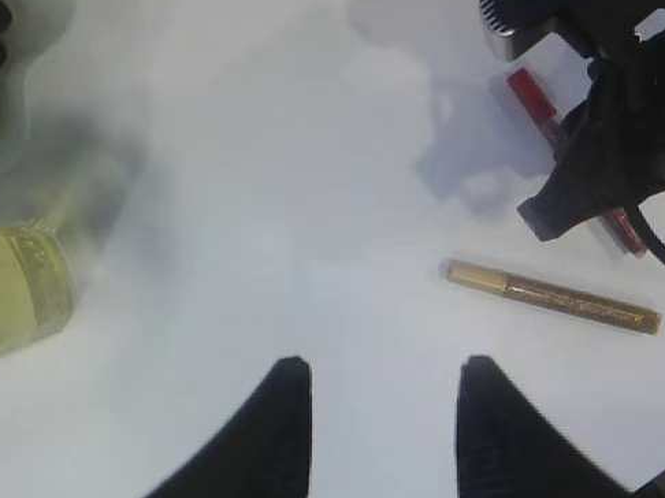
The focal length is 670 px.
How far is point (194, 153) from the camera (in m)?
0.370
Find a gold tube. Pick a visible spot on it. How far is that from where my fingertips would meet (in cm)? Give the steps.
Where the fingertips would meet: at (386, 403), depth: about 12.0 cm
Gold tube: at (553, 297), depth: about 38.6 cm
Ahead = object depth - fingertip depth = 38.6 - 12.0 = 26.6 cm
Right of the fingertips: about 10.1 cm
Down from the fingertips: about 0.9 cm
Straight-line distance = sqrt(ahead^2 + right^2 + down^2) = sqrt(26.6^2 + 10.1^2 + 0.9^2) = 28.5 cm
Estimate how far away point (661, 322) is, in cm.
40.4
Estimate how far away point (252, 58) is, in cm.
37.6
